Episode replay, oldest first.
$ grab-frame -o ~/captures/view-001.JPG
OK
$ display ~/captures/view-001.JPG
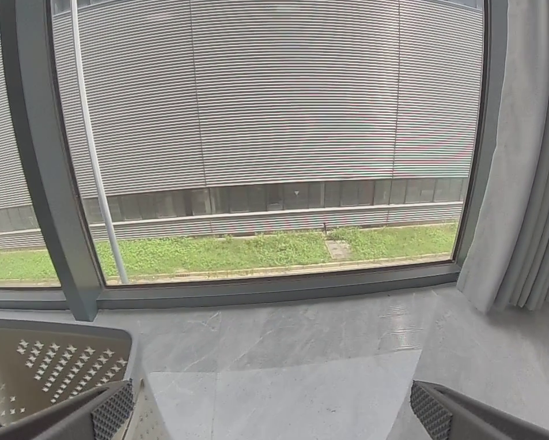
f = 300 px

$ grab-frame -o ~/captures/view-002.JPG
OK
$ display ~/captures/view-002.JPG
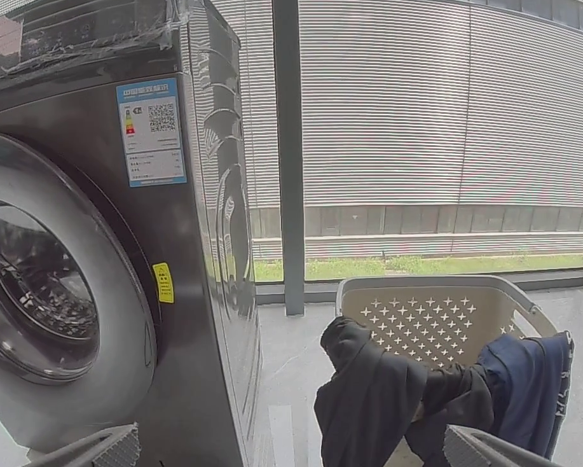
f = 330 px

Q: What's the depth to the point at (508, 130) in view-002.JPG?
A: About 1.108 metres.
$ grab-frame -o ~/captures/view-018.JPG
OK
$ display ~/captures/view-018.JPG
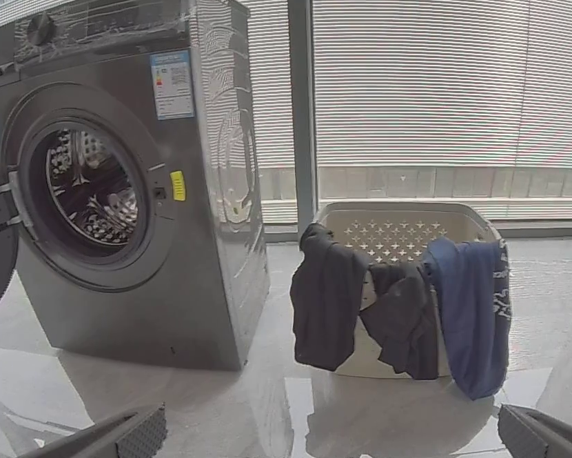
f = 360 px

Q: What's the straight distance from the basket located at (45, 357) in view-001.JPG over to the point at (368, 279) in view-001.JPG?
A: It comes to 1.015 metres.
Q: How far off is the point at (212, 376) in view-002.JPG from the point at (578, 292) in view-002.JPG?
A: About 1.598 metres, straight-line.
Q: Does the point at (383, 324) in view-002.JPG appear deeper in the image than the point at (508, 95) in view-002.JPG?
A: No.
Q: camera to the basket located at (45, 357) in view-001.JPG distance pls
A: I'd say 0.455 metres.
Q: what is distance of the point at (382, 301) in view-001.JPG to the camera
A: It's about 1.027 metres away.
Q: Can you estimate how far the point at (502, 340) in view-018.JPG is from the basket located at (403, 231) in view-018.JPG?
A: I get 0.359 metres.
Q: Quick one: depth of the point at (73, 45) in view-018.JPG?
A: It's 0.549 metres away.
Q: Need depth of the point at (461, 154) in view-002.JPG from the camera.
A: Somewhere near 1.139 metres.
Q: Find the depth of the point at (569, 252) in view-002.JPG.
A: About 1.294 metres.
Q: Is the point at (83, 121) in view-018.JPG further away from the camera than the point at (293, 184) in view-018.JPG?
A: No.
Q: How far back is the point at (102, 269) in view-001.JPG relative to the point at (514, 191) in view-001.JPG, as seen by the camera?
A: The gap is 0.280 metres.
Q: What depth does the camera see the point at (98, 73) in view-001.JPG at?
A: It's roughly 0.778 metres from the lens.
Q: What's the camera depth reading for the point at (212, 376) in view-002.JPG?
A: I'd say 0.441 metres.
